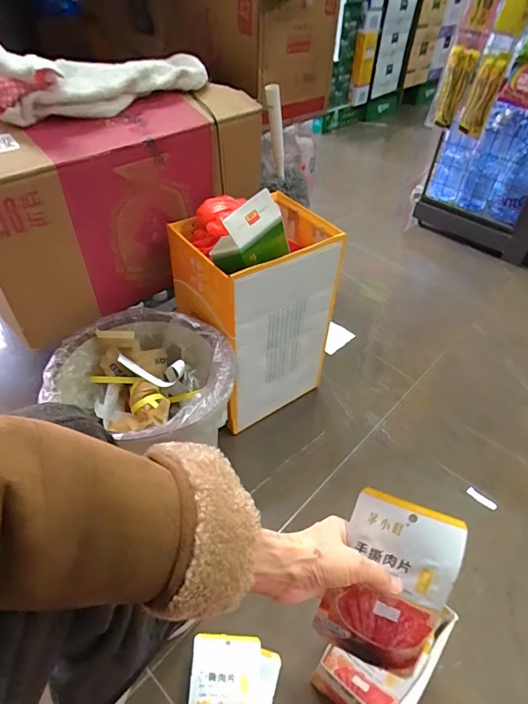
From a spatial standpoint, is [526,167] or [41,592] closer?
[41,592]

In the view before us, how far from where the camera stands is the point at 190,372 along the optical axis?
73.8cm

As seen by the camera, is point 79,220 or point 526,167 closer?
point 79,220

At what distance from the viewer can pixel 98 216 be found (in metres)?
0.710

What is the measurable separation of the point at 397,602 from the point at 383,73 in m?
2.116

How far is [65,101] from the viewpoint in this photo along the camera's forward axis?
0.614 m

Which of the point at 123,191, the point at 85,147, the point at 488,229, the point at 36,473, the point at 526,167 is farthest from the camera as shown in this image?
the point at 488,229

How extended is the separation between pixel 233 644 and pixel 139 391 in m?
0.406

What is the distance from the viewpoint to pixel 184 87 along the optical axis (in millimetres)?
731

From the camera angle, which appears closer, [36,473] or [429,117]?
[36,473]

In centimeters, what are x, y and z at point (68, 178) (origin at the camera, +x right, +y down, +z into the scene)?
(-28.3, -25.1, 62.9)

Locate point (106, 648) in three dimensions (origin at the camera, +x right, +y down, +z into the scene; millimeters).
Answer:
(-169, 320, 469)

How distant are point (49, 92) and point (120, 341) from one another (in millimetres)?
368

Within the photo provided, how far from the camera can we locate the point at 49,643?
0.358 m

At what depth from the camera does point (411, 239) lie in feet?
4.796

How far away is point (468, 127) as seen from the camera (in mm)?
1191

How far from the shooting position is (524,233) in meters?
1.246

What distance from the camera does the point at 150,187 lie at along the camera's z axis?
72.9 cm

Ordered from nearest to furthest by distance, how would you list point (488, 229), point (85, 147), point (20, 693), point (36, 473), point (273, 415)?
point (36, 473) < point (20, 693) < point (85, 147) < point (273, 415) < point (488, 229)

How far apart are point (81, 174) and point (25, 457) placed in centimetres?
50.6

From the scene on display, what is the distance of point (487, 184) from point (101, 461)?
4.569ft

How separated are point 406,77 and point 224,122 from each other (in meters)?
1.743

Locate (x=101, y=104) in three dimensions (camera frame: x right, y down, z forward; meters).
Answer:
(-0.245, -0.372, 0.652)
